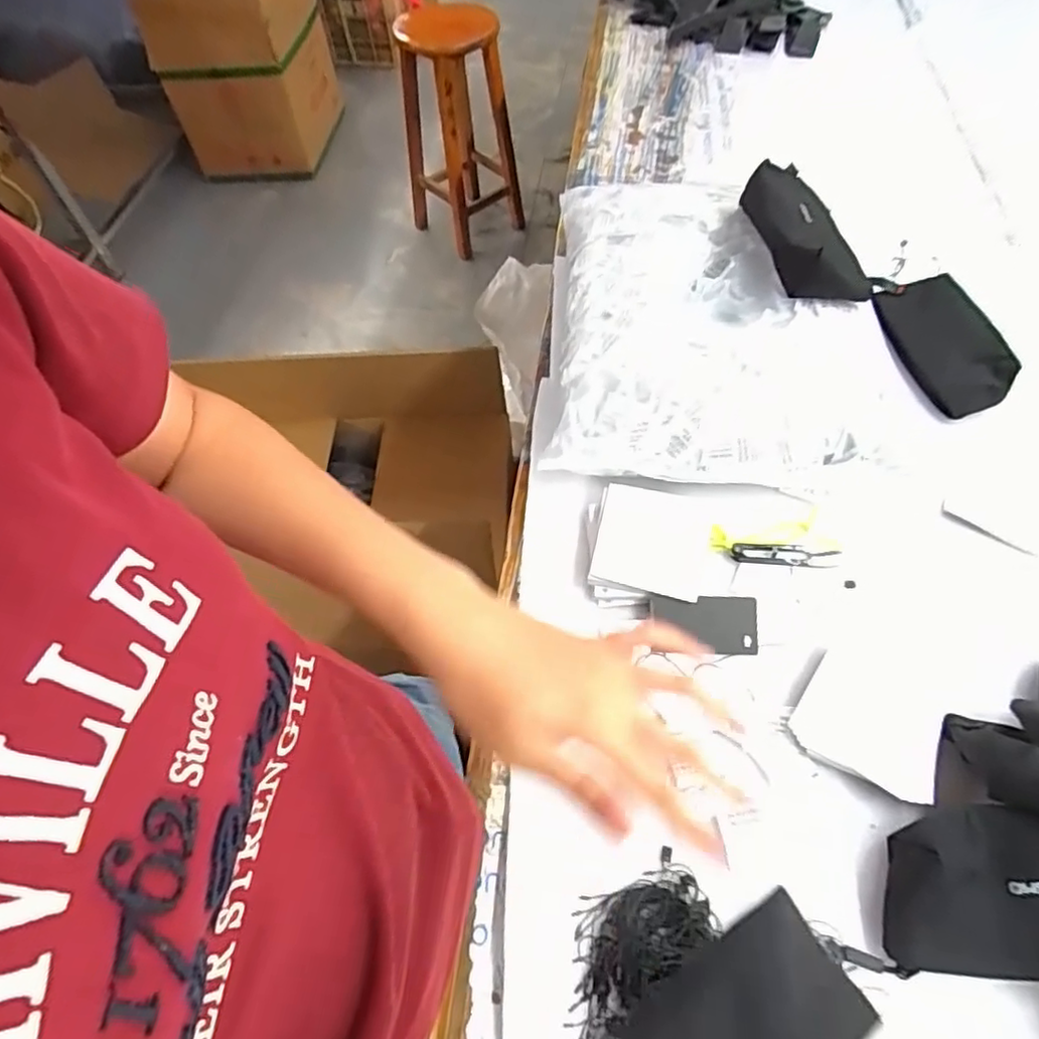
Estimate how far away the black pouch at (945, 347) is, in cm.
73.1
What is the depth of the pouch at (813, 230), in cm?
67.3
